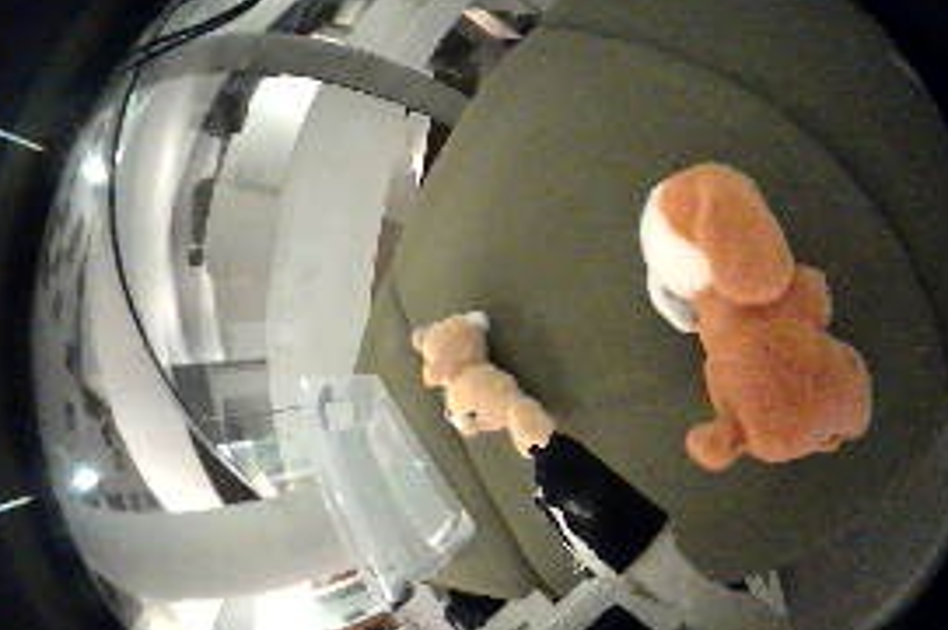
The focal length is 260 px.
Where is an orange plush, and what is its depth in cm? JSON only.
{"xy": [732, 288], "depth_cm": 9.0}
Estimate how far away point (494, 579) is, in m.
0.385
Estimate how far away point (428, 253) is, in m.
0.426
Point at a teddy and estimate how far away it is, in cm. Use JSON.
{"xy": [484, 400], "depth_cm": 24.3}
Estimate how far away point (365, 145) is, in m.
3.146
